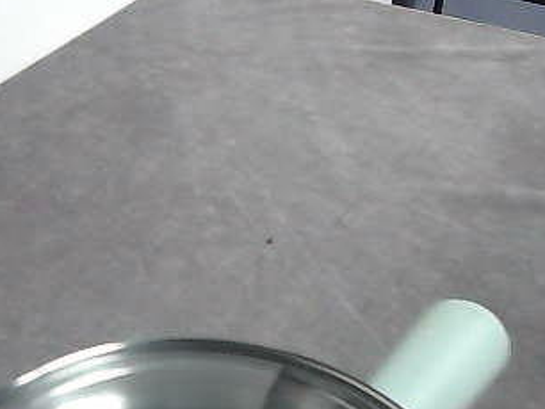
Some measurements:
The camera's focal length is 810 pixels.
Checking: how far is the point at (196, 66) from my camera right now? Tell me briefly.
Approximately 27.3 inches.
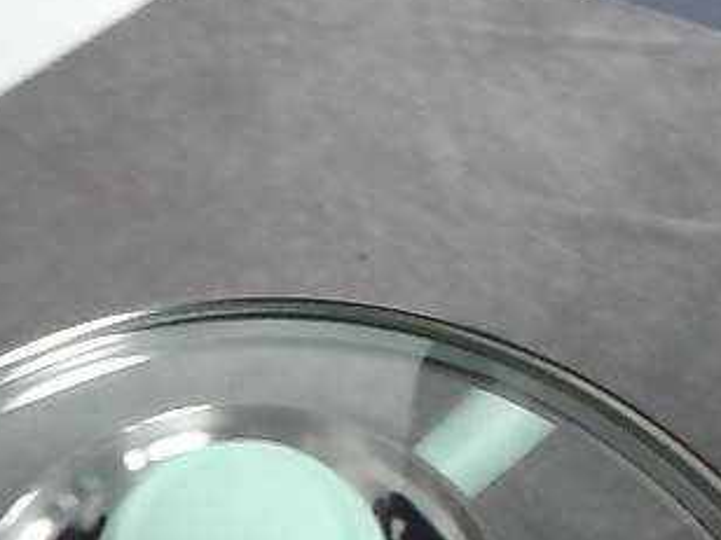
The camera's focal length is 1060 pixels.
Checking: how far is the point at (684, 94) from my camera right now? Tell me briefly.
Approximately 30.2 inches.
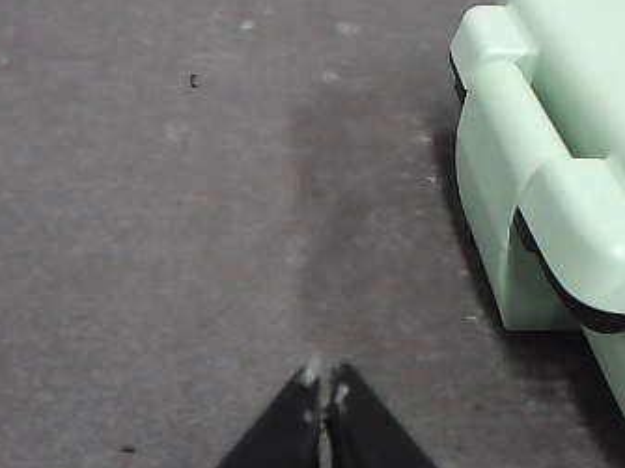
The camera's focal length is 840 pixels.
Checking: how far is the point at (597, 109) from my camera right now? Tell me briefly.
Approximately 10.7 inches.
